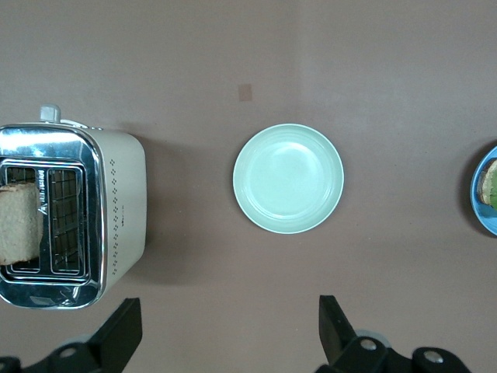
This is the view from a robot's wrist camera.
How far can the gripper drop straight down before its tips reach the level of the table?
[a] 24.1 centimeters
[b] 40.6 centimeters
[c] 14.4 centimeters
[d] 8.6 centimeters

b

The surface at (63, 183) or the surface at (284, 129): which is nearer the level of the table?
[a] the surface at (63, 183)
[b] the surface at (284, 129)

b

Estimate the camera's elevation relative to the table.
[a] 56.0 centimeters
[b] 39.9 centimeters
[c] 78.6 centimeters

a

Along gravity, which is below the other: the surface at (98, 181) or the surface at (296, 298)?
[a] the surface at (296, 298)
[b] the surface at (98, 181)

a

